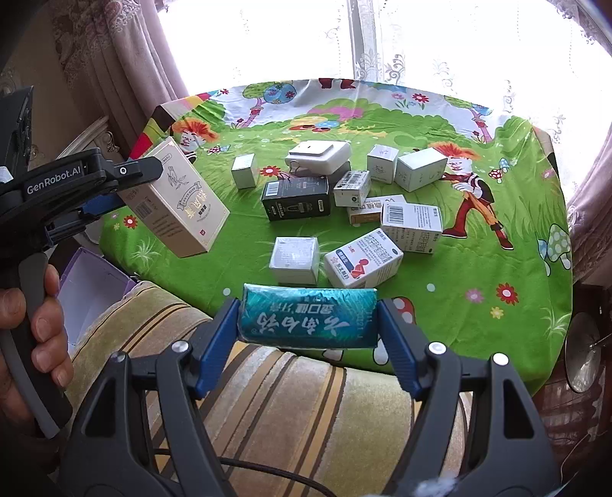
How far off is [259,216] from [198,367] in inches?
10.79

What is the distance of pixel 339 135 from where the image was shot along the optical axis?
449mm

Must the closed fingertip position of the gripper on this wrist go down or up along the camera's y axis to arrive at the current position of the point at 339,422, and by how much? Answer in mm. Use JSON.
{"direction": "down", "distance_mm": 85}

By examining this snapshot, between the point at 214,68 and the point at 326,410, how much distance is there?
92.3cm

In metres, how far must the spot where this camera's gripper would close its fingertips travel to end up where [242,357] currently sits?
0.089

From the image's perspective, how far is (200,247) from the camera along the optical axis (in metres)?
0.184

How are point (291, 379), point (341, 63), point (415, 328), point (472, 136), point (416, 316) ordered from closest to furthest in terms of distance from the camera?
1. point (415, 328)
2. point (291, 379)
3. point (416, 316)
4. point (472, 136)
5. point (341, 63)

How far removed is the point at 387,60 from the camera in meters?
0.472

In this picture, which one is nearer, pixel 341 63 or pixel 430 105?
pixel 430 105

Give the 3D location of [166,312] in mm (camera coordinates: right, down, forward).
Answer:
(-143, 76, 195)

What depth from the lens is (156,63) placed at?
1.501 feet

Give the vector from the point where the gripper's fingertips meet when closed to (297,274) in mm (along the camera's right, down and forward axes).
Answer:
(-14, 1, 104)

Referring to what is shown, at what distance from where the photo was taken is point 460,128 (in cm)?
41.4

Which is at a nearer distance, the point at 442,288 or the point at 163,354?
the point at 163,354

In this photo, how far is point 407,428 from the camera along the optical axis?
108 millimetres

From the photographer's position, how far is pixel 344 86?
54.0 centimetres

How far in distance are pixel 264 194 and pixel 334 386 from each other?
0.766ft

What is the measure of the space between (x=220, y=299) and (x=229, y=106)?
0.586 metres

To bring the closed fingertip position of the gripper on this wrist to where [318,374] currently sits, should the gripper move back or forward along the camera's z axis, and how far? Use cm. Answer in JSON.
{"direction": "forward", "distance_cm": 3.3}

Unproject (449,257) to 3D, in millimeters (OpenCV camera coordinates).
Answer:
(166, 23, 244)

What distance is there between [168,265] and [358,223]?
267 mm

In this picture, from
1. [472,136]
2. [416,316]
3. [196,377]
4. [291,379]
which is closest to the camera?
[196,377]

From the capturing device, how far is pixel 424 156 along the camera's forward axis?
306 millimetres

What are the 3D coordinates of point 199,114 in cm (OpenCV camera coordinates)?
(-29.9, -33.2, 52.2)

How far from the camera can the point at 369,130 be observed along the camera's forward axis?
0.448 m

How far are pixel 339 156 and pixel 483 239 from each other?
0.743 ft

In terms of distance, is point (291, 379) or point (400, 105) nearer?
point (291, 379)
